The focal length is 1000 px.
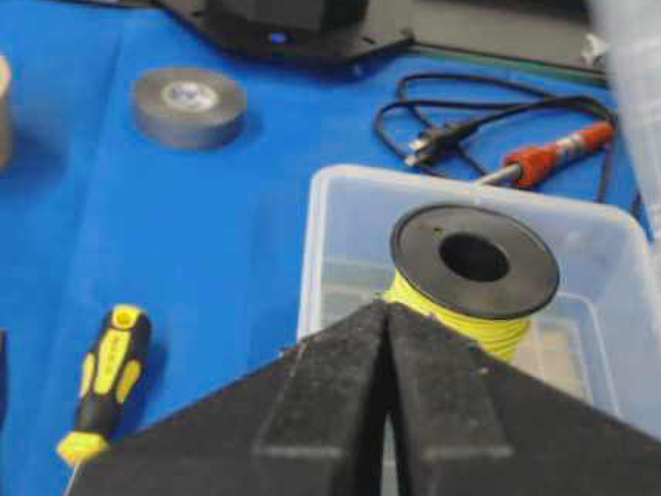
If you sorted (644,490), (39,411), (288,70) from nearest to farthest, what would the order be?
(644,490) < (39,411) < (288,70)

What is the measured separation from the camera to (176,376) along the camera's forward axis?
47.2 centimetres

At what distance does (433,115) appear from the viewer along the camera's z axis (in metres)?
0.687

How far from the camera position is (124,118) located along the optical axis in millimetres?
637

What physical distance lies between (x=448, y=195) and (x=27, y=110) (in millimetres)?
290

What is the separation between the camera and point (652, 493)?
0.086 meters

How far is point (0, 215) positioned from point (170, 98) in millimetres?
132

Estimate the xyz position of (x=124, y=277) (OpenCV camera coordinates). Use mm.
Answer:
(-106, 15, 523)

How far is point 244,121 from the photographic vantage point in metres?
0.647

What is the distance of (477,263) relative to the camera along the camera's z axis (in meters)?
0.408

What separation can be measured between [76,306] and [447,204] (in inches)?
7.57

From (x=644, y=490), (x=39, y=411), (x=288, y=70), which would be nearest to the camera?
(x=644, y=490)

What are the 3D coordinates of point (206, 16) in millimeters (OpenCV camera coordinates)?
(-87, -163, 722)

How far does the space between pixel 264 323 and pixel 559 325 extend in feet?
0.493

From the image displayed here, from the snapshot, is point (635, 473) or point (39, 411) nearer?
point (635, 473)

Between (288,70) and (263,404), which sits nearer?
(263,404)

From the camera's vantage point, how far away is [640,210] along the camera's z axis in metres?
0.599

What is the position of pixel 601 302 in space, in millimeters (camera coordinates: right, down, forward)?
(137, 27, 502)

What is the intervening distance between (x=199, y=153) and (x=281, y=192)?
61 mm

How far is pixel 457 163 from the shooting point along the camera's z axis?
638 millimetres

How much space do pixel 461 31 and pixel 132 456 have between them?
729 mm

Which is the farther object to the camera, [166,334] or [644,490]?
[166,334]

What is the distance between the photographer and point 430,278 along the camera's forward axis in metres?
0.383
